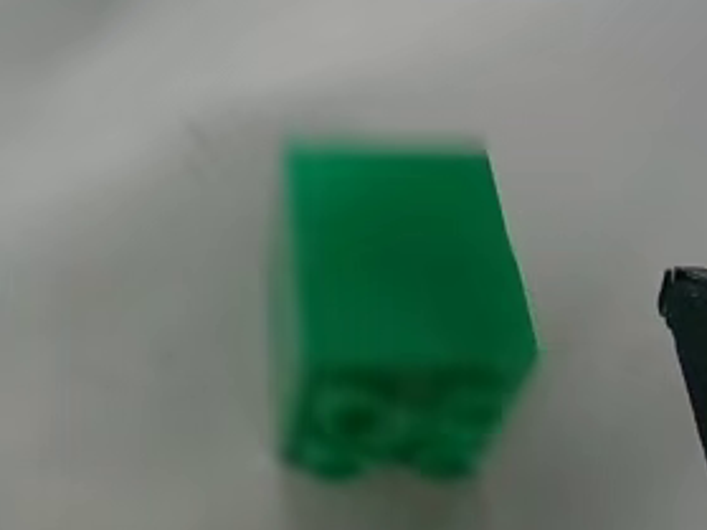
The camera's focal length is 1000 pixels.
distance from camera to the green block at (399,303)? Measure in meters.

0.130 meters

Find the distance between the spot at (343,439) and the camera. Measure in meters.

0.142 meters

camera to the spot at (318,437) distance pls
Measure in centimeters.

14.2 centimeters

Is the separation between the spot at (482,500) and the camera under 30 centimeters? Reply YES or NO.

YES

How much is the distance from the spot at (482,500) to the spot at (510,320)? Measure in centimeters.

3.0 centimeters

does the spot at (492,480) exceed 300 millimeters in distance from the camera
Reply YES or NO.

NO

